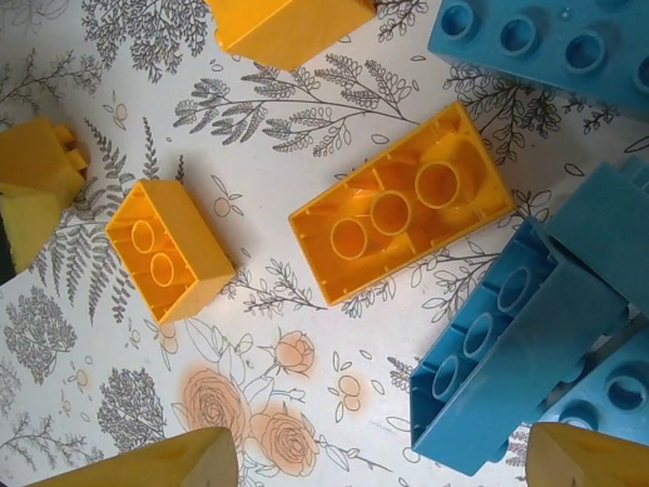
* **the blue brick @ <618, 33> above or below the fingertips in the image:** above
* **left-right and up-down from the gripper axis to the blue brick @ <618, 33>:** right by 5 cm; up by 7 cm
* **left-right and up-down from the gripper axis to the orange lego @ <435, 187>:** right by 2 cm; up by 3 cm
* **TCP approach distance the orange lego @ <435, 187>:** 6 cm
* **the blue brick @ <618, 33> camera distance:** 11 cm
